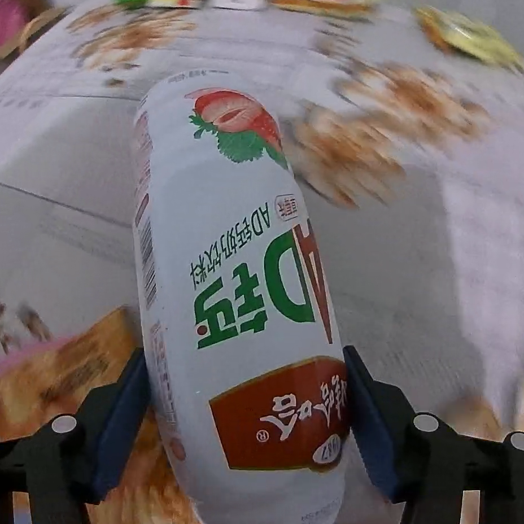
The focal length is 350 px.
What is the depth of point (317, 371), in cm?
8.2
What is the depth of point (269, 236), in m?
0.093
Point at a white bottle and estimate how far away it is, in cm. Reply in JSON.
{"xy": [243, 348], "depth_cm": 8.2}
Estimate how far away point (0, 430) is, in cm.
11.8
